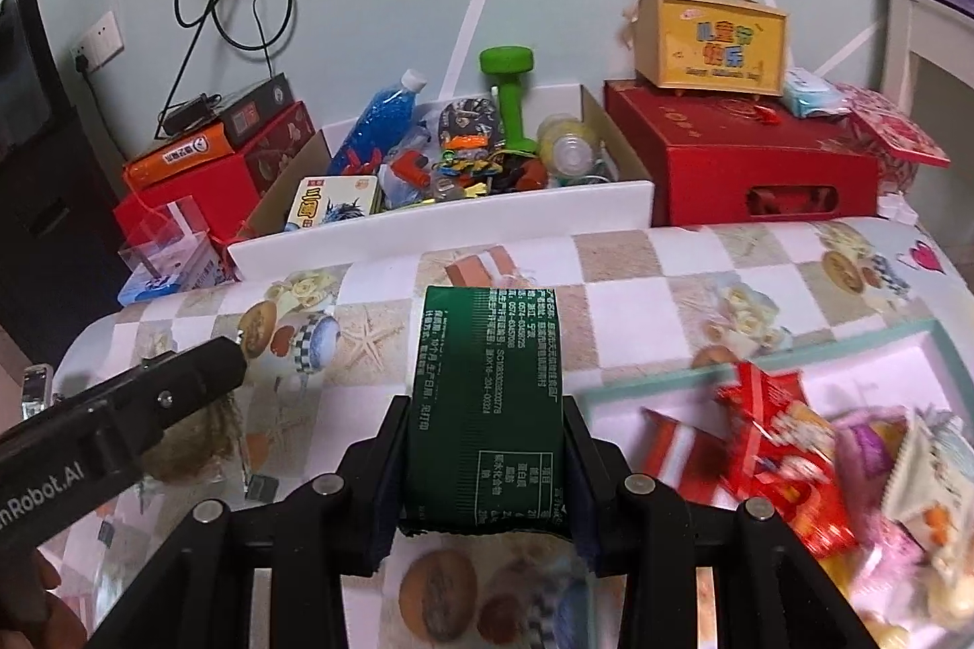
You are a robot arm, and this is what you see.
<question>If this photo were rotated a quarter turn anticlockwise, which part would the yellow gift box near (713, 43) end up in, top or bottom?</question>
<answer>Top</answer>
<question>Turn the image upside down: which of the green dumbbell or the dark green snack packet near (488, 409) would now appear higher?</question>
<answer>The dark green snack packet</answer>
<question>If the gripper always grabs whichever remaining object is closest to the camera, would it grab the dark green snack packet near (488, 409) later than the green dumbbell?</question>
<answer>No</answer>
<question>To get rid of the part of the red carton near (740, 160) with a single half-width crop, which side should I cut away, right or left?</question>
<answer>Right</answer>
